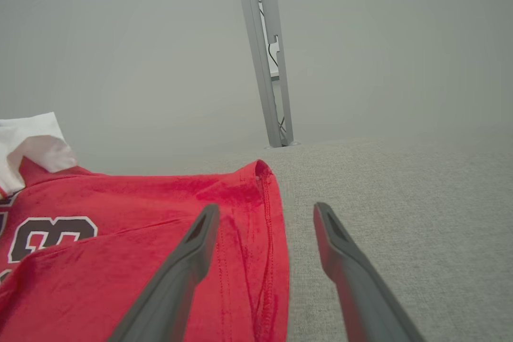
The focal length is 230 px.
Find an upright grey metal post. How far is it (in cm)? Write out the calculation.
Pixel: (268, 94)
Edges: (255, 74), (286, 70)
Size in pixels = √((286 − 255)² + (74 − 70)²) = 31 px
Real size ≈ 7.4 cm
Distance = focal length × real size / size in pixels = 230 × 7.4 / 31 = 54.9 cm
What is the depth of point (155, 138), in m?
0.67
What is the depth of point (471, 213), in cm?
18.0
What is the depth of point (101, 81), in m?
0.59
